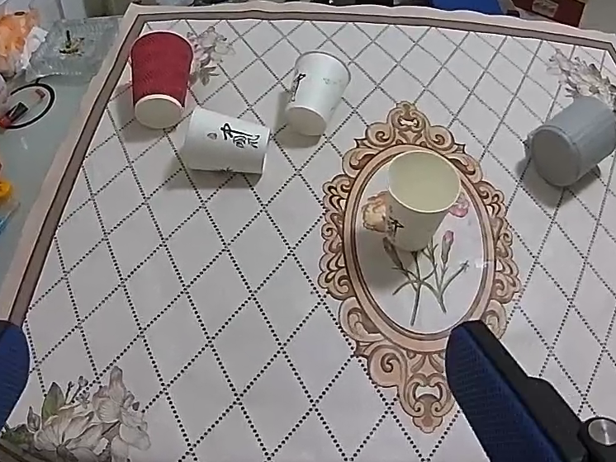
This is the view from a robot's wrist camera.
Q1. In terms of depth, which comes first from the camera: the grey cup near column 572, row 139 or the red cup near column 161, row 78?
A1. grey cup

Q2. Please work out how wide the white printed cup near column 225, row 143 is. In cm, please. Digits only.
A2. 6.2

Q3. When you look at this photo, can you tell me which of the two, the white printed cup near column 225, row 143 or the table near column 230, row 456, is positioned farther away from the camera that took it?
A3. white printed cup

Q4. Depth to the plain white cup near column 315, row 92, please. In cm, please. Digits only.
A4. 58.0

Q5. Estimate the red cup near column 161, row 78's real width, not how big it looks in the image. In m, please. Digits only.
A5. 0.075

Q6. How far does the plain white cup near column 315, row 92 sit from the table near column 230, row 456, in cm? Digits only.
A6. 39.9

